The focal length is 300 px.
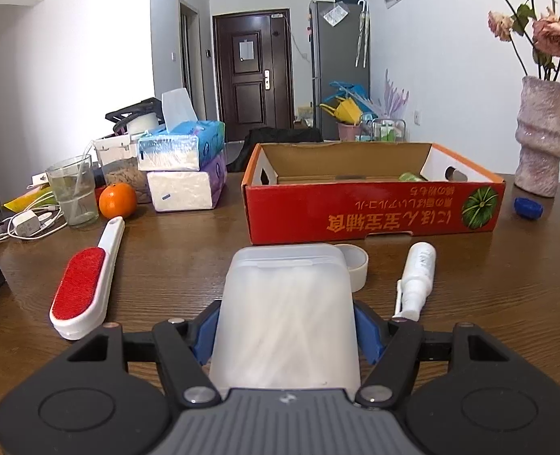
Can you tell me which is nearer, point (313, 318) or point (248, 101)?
point (313, 318)

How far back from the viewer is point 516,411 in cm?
4.1

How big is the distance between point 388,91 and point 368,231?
2.303 m

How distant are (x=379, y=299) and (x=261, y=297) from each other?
165 mm

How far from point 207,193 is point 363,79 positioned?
2.842 m

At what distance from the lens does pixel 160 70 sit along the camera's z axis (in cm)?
244.8

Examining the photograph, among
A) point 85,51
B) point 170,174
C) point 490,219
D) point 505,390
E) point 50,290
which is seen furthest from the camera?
point 85,51

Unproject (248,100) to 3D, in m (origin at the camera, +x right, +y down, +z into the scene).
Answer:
(-0.511, -2.002, 4.454)

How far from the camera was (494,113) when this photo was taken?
91.8 cm

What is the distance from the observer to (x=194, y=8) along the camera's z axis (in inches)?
123.91

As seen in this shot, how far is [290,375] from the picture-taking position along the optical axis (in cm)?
9.6

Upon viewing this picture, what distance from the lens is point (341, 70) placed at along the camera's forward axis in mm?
2687

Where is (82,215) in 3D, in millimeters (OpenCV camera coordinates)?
(-330, -21, 427)

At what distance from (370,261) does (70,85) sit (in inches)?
129.84

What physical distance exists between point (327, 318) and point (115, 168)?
1.609 ft

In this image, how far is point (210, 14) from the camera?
376.3 cm

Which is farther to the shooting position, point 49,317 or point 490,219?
point 490,219

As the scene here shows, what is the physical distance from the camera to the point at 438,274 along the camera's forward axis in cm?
27.5

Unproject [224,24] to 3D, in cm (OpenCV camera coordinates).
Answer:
(-88.6, -316.6, 388.6)

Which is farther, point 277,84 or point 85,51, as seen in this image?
point 277,84

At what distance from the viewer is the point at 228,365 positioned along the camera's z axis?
0.102m

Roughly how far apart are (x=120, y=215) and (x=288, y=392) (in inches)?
17.69

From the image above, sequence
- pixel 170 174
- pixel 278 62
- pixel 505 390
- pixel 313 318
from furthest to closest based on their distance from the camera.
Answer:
pixel 278 62
pixel 170 174
pixel 313 318
pixel 505 390
